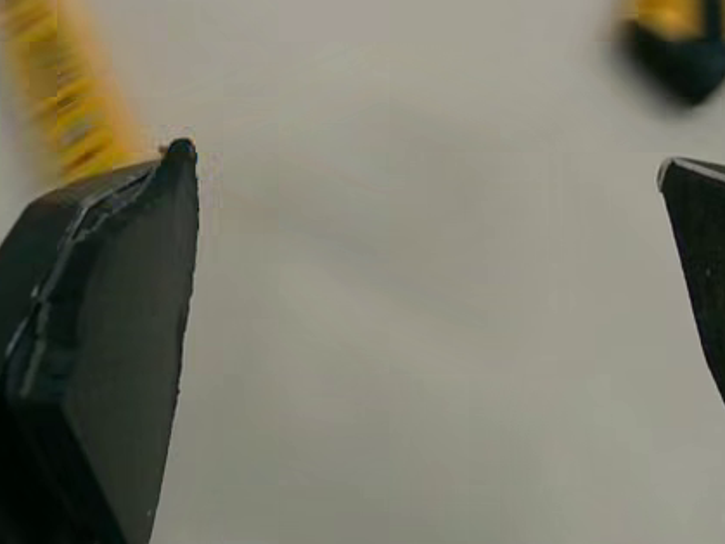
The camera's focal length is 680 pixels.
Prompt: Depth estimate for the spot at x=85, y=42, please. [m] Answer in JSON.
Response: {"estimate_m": 0.178}

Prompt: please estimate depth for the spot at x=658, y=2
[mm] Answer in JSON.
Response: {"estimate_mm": 197}

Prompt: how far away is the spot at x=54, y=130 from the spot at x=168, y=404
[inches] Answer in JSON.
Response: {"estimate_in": 4.2}

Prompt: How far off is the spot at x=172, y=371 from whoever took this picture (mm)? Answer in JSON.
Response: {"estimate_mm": 84}

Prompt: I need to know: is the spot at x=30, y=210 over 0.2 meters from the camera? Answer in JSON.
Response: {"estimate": false}

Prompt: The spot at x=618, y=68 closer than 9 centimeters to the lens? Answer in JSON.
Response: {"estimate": false}

